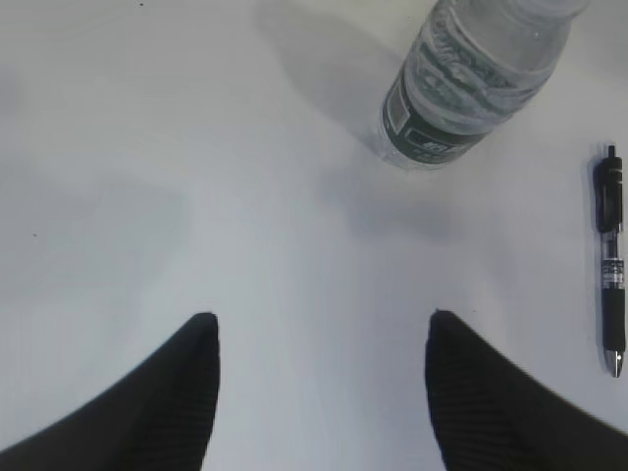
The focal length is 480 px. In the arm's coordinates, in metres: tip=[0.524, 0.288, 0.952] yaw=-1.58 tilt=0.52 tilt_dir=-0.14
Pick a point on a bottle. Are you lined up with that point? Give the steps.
Bottle: pixel (483, 56)
Going straight down, the gripper lands at: (296, 315)
Gap right in the picture ≈ 0.063 m
Gap up in the picture ≈ 0.101 m
Picture right, in the arm's axes = (cos(yaw), sin(yaw)) = (cos(-1.58), sin(-1.58)) = (-0.009, -1.000)
Picture up, in the arm's axes = (-sin(yaw), cos(yaw)) = (1.000, -0.009)
Move = gap right · picture right + gap up · picture up = 0.063 · (-0.009, -1.000) + 0.101 · (1.000, -0.009) = (0.100, -0.064) m
New position = tip + move = (0.524, 0.288) + (0.100, -0.064) = (0.624, 0.224) m
Length of the move = √(0.100² + (-0.064)²) = 0.119 m
Lined up (within 0.02 m)? 0.119 ≥ 0.02, so no
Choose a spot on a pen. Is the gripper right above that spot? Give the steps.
Pen: pixel (606, 174)
Going straight down, the gripper lands at: (296, 315)
Gap right in the picture ≈ 0.190 m
Gap up in the picture ≈ 0.089 m
Picture right, in the arm's axes = (cos(yaw), sin(yaw)) = (cos(-1.58), sin(-1.58)) = (-0.009, -1.000)
Picture up, in the arm's axes = (-sin(yaw), cos(yaw)) = (1.000, -0.009)
Move = gap right · picture right + gap up · picture up = 0.190 · (-0.009, -1.000) + 0.089 · (1.000, -0.009) = (0.087, -0.191) m
New position = tip + move = (0.524, 0.288) + (0.087, -0.191) = (0.611, 0.097) m
Length of the move = √(0.087² + (-0.191)²) = 0.210 m
Lined up (within 0.02 m)? 0.210 ≥ 0.02, so no
